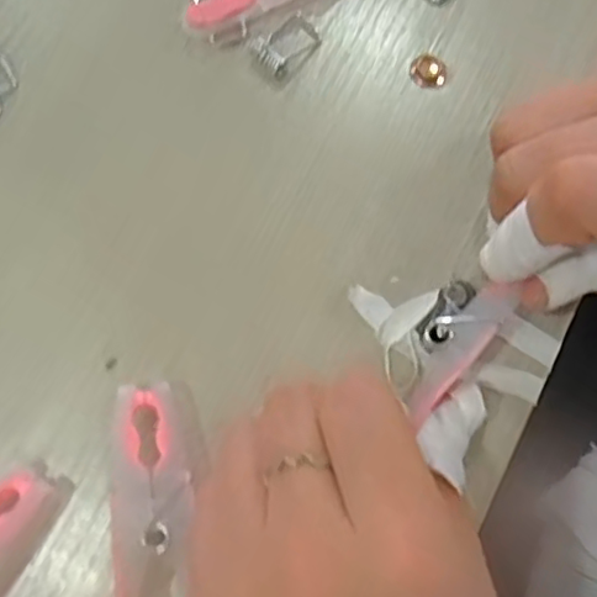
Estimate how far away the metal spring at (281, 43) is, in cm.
24.5
